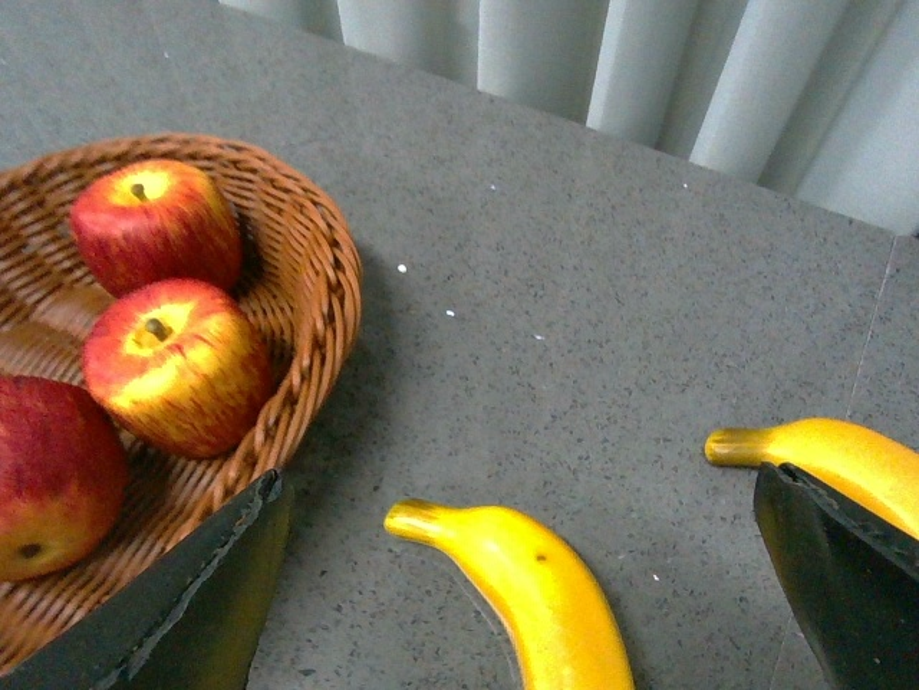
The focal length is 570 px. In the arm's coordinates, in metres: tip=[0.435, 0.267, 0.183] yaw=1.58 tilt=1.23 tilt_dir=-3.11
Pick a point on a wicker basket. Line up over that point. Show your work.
Wicker basket: at (297, 291)
Spot straight below the gripper: (495, 671)
Gap right in the image ≈ -0.097 m
Gap up in the image ≈ 0.164 m
Image right, in the arm's axes = (cos(yaw), sin(yaw)) = (cos(1.58), sin(1.58)) = (-0.009, 1.000)
Image up, in the arm's axes = (-sin(yaw), cos(yaw)) = (-1.000, -0.009)
Move = gap right × image right + gap up × image up = -0.097 × (-0.009, 1.000) + 0.164 × (-1.000, -0.009) = (-0.163, -0.098) m
New position = tip + move = (0.435, 0.267) + (-0.163, -0.098) = (0.272, 0.169) m
Length of the move = √((-0.163)² + (-0.098)²) = 0.190 m
Lined up to begin with (within 0.02 m)? 0.190 ≥ 0.02, so no
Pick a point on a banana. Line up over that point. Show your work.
Banana: at (527, 574)
Spot straight below the gripper: (495, 671)
Gap right in the image ≈ 0.012 m
Gap up in the image ≈ 0.025 m
Image right, in the arm's axes = (cos(yaw), sin(yaw)) = (cos(1.58), sin(1.58)) = (-0.009, 1.000)
Image up, in the arm's axes = (-sin(yaw), cos(yaw)) = (-1.000, -0.009)
Move = gap right × image right + gap up × image up = 0.012 × (-0.009, 1.000) + 0.025 × (-1.000, -0.009) = (-0.025, 0.012) m
New position = tip + move = (0.435, 0.267) + (-0.025, 0.012) = (0.410, 0.279) m
Length of the move = √((-0.025)² + 0.012²) = 0.028 m
Lined up to begin with (within 0.02 m)? 0.028 ≥ 0.02, so no
